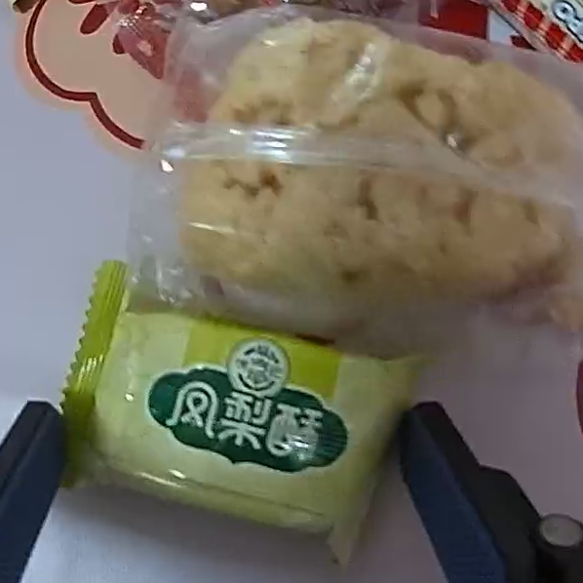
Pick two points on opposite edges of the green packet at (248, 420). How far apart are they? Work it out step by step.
True span ≈ 6.4 cm
Edge pixels: (73, 364), (381, 463)
Span in the image = sqrt((381 - 73)^2 + (463 - 364)^2) = 324 px
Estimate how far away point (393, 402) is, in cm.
11.0
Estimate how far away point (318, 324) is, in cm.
11.1
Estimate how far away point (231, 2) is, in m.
0.123
